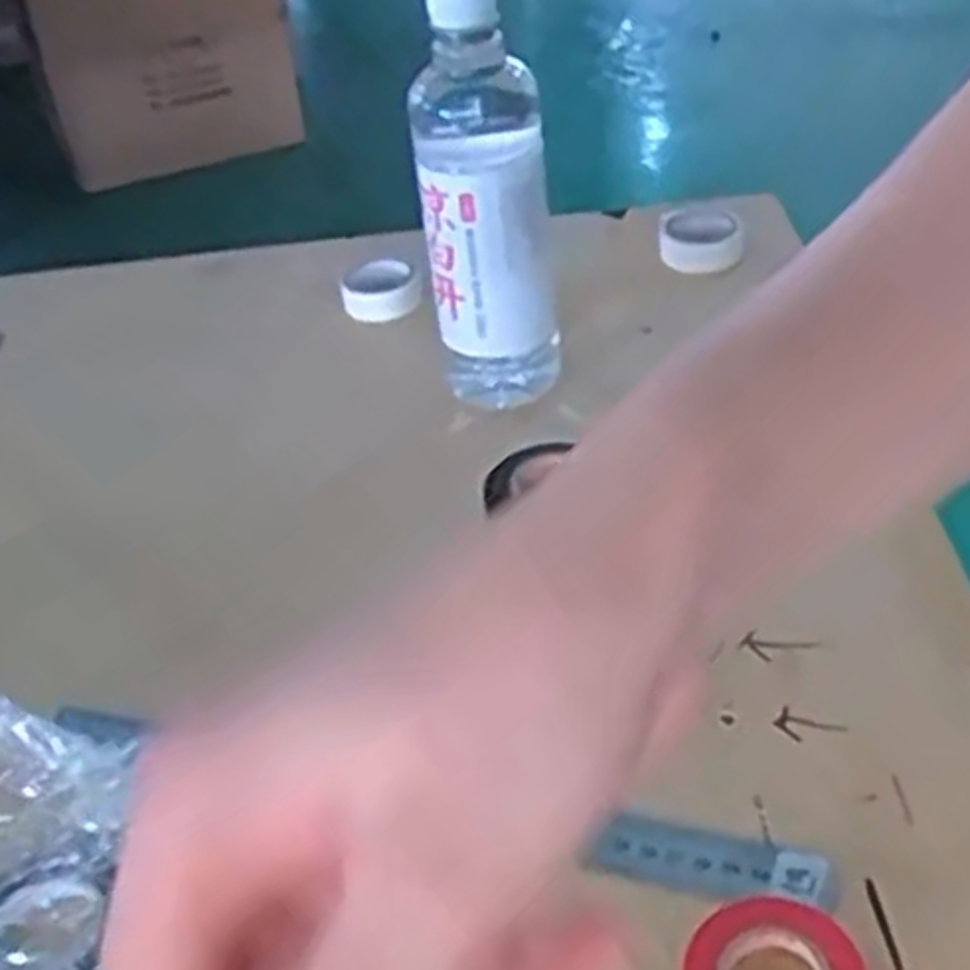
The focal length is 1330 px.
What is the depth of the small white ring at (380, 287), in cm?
83.7
